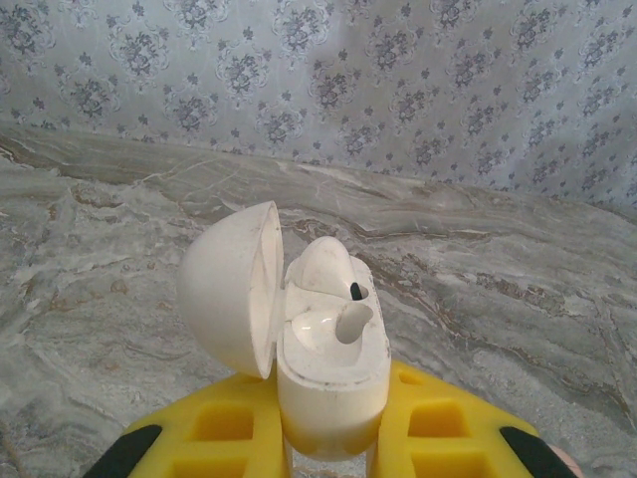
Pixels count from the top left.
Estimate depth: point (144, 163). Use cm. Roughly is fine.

46 cm

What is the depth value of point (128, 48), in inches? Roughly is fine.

17 in

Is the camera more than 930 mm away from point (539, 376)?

No

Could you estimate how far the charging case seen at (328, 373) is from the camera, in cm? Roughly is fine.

6 cm

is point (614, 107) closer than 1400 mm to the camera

Yes

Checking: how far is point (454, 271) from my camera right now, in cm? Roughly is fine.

47 cm

